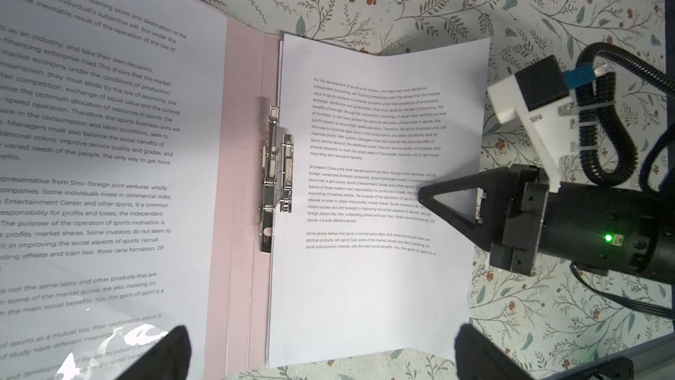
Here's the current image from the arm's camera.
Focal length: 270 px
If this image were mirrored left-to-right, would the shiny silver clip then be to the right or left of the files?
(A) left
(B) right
(B)
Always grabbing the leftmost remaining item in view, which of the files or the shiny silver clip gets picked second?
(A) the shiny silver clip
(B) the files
(B)
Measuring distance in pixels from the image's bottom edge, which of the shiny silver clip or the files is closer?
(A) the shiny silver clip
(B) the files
(B)
